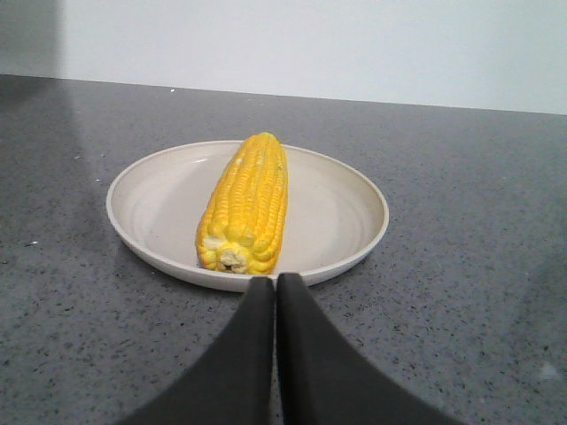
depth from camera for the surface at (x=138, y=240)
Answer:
roughly 287 mm
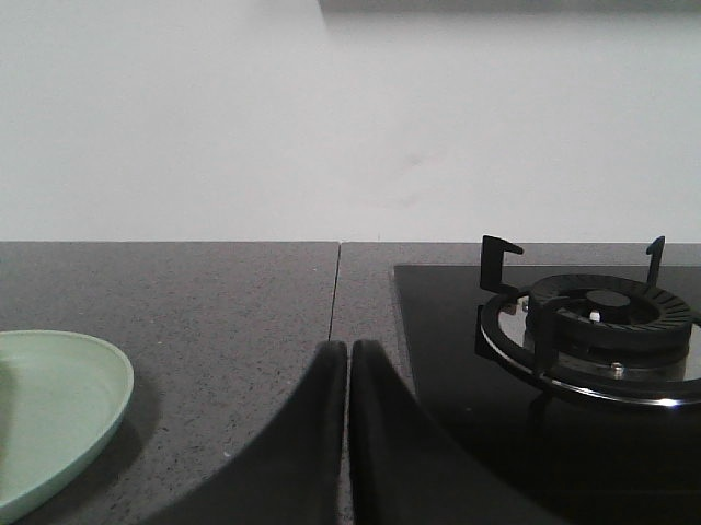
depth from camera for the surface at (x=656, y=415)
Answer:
roughly 323 mm
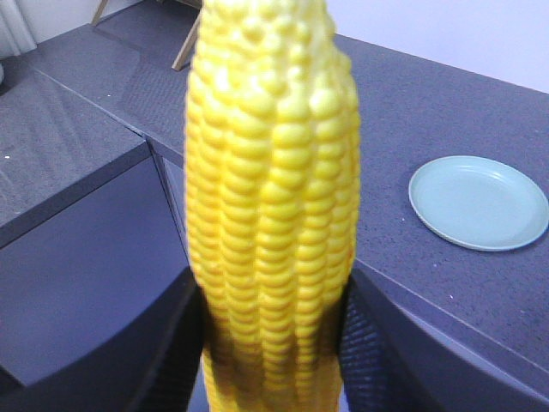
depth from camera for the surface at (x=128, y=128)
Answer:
roughly 895 mm
